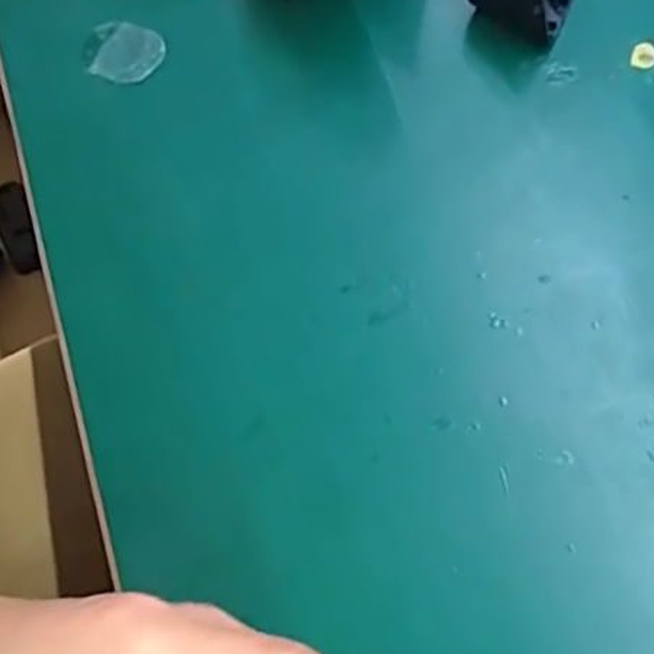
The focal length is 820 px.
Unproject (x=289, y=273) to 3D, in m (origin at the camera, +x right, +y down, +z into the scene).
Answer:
(-0.014, -0.021, 0.333)

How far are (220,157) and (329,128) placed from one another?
0.048 meters

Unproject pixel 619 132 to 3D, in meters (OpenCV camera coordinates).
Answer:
(0.118, -0.077, 0.330)

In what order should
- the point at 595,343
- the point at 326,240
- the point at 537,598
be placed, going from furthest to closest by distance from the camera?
the point at 326,240
the point at 595,343
the point at 537,598

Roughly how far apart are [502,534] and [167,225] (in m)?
0.188

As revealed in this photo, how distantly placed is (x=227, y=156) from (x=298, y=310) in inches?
3.19

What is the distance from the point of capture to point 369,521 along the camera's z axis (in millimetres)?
289

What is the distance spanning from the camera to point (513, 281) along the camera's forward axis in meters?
0.312

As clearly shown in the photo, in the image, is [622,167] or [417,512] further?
[622,167]

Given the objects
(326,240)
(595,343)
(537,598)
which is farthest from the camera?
(326,240)

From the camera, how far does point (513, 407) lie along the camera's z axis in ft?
0.963

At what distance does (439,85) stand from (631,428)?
168 mm

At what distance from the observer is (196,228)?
1.163ft

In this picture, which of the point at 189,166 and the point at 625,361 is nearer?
the point at 625,361

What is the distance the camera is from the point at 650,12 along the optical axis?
0.357 m

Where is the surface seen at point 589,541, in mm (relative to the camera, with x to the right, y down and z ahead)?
(90, 74, 273)

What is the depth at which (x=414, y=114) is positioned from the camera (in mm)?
356

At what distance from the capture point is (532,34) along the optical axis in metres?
0.345

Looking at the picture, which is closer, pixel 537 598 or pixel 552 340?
pixel 537 598

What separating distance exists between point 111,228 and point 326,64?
0.116 m

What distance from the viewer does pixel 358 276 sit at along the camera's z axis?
323 mm

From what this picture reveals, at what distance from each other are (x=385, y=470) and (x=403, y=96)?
0.163m

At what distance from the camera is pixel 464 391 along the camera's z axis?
298 millimetres
